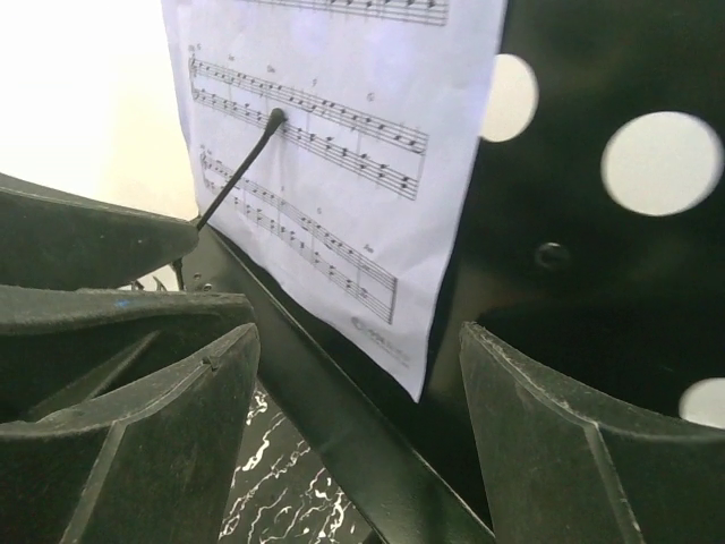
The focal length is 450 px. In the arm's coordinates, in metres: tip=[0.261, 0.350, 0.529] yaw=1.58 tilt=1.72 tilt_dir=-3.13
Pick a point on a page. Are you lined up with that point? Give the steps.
Page: at (346, 209)
Going straight down, the gripper lands at: (357, 445)
Error right in the picture: about -0.006 m
Error up in the picture: about 0.052 m
Picture right, in the arm's axes = (cos(yaw), sin(yaw)) = (cos(1.58), sin(1.58)) = (-0.009, 1.000)
Picture up, in the arm's axes = (-sin(yaw), cos(yaw)) = (-1.000, -0.009)
Move = error right * picture right + error up * picture up = -0.006 * (-0.009, 1.000) + 0.052 * (-1.000, -0.009) = (-0.052, -0.006) m
Target = tip + move = (0.261, 0.350) + (-0.052, -0.006) = (0.209, 0.344) m
Length of the move = sqrt((-0.052)^2 + (-0.006)^2) = 0.052 m
Lined up (within 0.02 m)? 0.052 >= 0.02, so no
